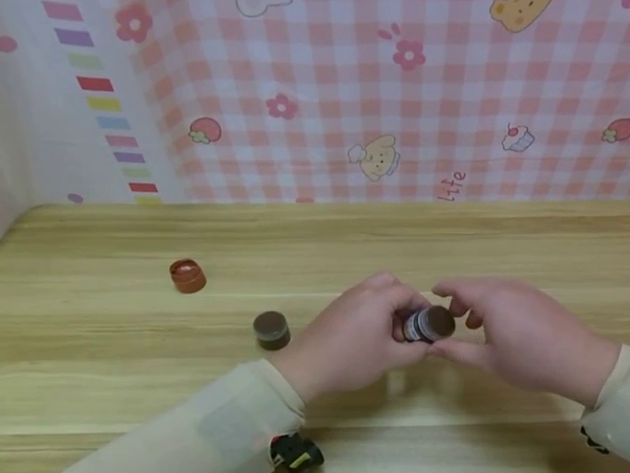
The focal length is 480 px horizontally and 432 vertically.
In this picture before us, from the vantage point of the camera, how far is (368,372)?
36.1 centimetres

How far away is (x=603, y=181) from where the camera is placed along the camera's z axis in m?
0.602

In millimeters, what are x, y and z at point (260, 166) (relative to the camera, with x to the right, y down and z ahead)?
(-68, -102, 658)

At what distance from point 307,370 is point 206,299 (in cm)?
25.1

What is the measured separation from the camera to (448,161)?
609 millimetres

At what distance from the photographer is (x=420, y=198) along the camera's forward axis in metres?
0.658

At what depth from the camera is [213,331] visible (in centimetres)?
54.1

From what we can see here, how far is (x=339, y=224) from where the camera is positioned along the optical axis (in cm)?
65.4

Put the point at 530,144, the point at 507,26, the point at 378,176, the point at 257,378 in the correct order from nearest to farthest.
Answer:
the point at 257,378 < the point at 507,26 < the point at 530,144 < the point at 378,176

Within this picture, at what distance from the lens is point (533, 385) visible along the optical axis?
12.38 inches

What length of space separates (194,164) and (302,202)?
5.80 inches

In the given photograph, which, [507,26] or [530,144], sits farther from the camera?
[530,144]

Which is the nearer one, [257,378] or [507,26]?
[257,378]

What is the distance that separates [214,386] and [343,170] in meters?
0.376

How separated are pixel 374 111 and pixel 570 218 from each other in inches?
12.43

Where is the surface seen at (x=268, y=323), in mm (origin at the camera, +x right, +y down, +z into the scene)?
(-45, 98, 499)

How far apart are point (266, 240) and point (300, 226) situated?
0.164ft

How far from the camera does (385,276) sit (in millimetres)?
429

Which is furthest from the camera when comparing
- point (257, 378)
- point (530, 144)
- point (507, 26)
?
point (530, 144)

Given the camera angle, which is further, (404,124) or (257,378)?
(404,124)

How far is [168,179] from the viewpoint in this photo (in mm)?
674

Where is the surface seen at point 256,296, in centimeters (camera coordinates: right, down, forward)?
(-6.5, 7.8, 57.5)

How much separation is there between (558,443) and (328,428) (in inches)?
8.47
